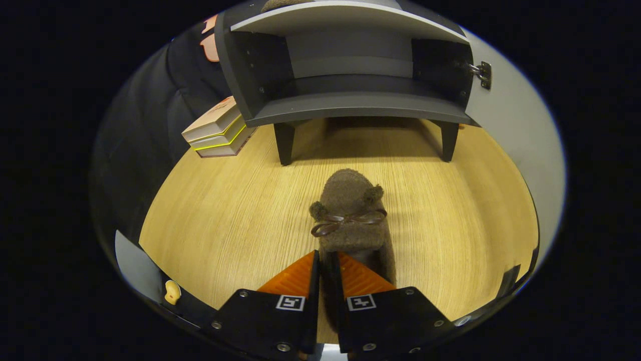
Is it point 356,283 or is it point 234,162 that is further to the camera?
point 234,162

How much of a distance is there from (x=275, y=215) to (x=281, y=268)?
83 mm

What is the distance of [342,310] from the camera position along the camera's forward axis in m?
0.06

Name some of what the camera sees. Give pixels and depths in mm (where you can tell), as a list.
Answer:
- brown slipper [350, 211]
- open shoe cabinet [350, 103]: 179 mm

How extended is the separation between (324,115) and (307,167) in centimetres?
11.1

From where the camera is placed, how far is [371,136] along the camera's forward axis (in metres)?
0.31

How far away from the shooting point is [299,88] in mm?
256

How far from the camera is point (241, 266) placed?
16.8 cm

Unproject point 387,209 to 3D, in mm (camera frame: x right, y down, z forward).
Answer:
(86, 35, 212)

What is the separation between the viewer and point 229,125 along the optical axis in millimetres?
299

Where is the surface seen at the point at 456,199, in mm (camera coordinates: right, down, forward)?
(212, 22, 200)

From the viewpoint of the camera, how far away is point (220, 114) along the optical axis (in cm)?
27.9

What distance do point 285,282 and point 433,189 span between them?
0.25 metres

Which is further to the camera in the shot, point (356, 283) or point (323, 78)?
point (323, 78)

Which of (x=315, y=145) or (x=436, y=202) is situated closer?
(x=436, y=202)

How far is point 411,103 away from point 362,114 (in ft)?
0.26

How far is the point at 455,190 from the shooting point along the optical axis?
210 mm

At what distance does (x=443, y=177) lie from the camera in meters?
0.23
